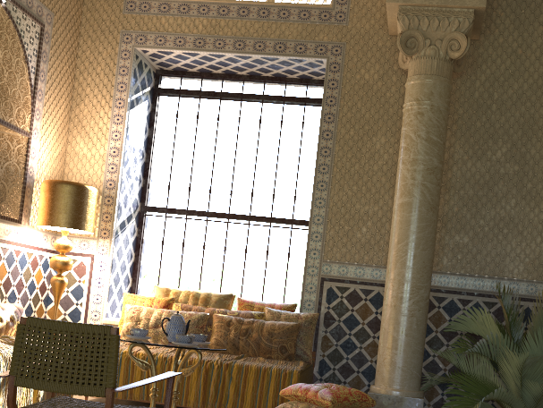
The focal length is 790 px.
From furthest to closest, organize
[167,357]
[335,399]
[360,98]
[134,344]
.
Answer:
[360,98], [167,357], [335,399], [134,344]

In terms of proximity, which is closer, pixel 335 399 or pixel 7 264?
pixel 335 399

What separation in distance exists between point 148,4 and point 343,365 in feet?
19.3

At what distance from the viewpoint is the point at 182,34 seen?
11.7 meters

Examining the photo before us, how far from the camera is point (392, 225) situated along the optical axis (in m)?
10.0

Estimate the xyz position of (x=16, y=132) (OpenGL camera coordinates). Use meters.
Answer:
(-3.27, 0.90, -10.49)

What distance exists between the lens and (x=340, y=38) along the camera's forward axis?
11301 mm

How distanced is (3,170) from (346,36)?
4945 mm

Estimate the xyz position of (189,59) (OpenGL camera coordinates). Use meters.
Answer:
(-1.21, 2.11, -12.07)

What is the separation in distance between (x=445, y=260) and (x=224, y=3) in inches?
189

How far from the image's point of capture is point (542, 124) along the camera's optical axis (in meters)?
10.6

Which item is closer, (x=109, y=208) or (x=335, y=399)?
(x=335, y=399)

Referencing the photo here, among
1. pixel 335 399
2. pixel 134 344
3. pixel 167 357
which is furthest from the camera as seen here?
pixel 167 357

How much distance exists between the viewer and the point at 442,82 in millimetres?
10034

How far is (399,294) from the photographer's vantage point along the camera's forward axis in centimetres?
969

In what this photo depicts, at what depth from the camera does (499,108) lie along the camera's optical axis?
35.2 ft

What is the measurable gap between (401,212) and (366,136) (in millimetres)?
1551

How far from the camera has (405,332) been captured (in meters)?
9.60

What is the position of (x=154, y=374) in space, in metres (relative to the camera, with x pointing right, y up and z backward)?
(-1.15, -1.67, -7.68)

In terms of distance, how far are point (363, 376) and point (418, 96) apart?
3.73 metres

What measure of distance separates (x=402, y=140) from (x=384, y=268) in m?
1.77

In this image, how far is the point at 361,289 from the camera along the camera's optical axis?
10703 mm

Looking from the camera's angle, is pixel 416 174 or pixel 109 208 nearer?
pixel 416 174
